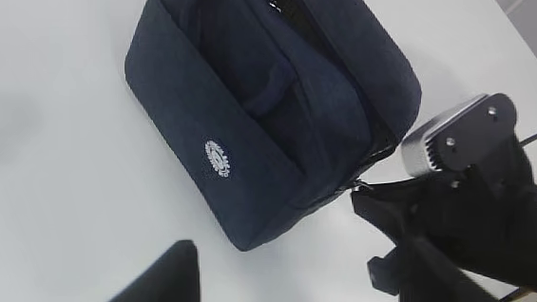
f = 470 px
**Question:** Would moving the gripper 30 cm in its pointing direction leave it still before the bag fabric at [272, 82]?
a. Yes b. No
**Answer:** b.

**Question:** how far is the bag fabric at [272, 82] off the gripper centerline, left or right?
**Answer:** Left: 17 mm

